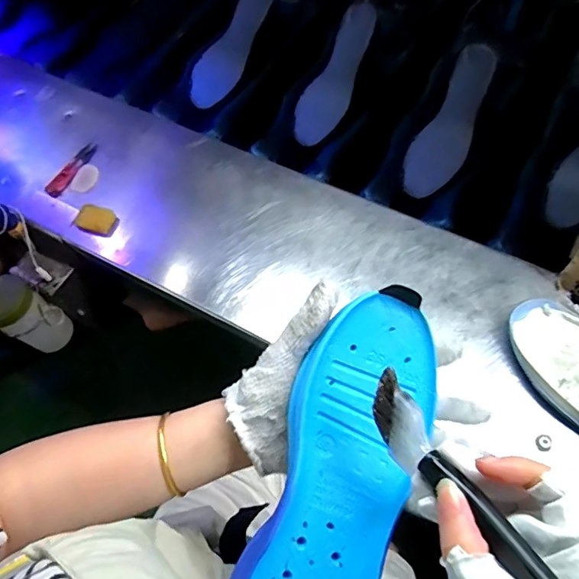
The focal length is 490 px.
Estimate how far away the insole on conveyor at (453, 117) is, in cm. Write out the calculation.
Edges: (493, 50), (412, 197)
Physical size ≈ 23.8 cm
Apparent size = √((493 - 412)² + (197 - 50)²) = 168 px
Distance from the camera = focal length · physical size / apparent size = 490 · 23.8 / 168 = 69.4 cm
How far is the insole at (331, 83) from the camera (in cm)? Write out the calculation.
Edges: (374, 8), (301, 144)
Physical size ≈ 24.1 cm
Apparent size = √((374 - 301)² + (144 - 8)²) = 154 px
Distance from the camera = focal length · physical size / apparent size = 490 · 24.1 / 154 = 76.7 cm
